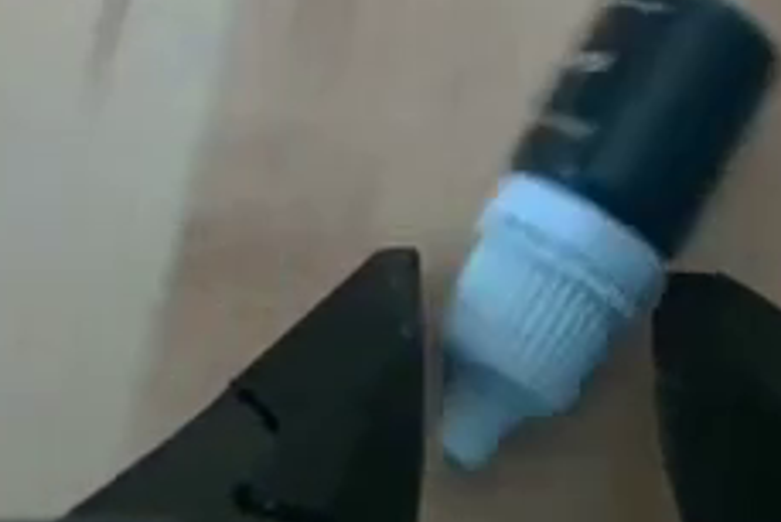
- sensor-to-small bottle at x=629, y=141 distance: 10 centimeters.
- the white cap at x=561, y=278 z-depth: 10 centimeters.
